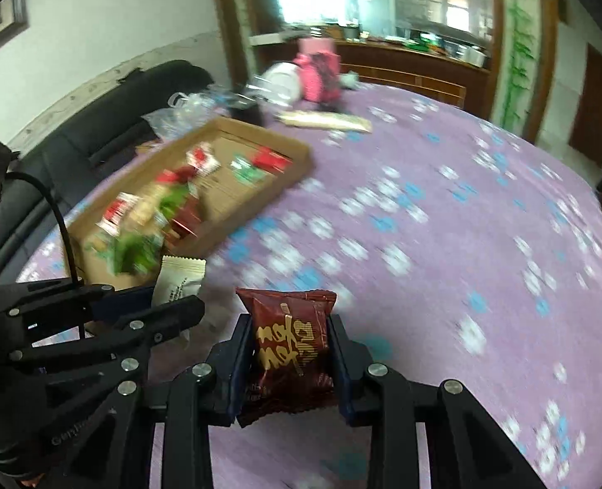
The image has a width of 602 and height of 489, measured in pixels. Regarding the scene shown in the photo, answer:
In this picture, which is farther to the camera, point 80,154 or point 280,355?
point 80,154

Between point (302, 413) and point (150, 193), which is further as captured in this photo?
point (150, 193)

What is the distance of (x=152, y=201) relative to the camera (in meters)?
0.274

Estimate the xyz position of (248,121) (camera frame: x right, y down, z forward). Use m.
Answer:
(-0.084, -0.204, 0.384)

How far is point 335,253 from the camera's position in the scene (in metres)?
0.223

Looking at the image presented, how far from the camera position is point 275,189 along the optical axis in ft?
0.854

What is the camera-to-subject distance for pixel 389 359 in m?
0.160

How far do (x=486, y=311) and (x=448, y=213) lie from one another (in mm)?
117

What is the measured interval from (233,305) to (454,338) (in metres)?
0.177

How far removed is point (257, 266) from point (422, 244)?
15.4cm

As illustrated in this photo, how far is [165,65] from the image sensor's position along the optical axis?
101.7 cm

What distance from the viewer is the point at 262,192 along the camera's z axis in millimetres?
247

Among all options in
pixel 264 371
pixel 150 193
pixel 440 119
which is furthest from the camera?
pixel 440 119

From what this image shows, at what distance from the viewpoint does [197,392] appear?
0.063 m

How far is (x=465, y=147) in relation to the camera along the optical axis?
0.343 metres

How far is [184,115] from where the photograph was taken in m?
0.964

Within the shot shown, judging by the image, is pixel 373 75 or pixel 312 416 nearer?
pixel 312 416

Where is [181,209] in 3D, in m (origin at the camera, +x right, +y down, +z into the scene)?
(-0.110, -0.033, 0.220)

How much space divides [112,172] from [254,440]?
115.8 centimetres

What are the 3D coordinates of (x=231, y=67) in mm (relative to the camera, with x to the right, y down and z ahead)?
(-438, -1165, 1348)

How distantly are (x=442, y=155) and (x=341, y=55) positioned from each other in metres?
0.941

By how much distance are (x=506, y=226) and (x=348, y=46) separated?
1.070 metres

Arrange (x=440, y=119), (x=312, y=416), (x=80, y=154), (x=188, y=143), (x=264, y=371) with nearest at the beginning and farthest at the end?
(x=264, y=371)
(x=312, y=416)
(x=188, y=143)
(x=440, y=119)
(x=80, y=154)
